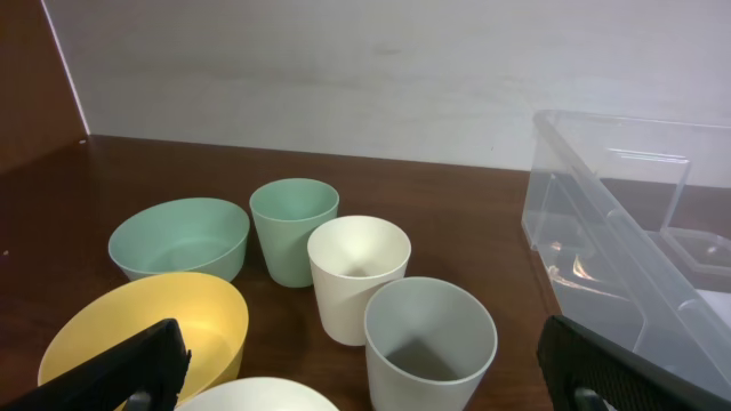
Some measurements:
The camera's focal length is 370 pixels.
### Where is the container at (628, 222) left-right relative to the gripper fingers, and how far?
0.152 m to the right

### does the green cup at (292, 203) fall within 0.4 m of gripper tips
yes

### Forward gap along the gripper's pointing direction between gripper tips and the container at (628, 222)?
0.117 m

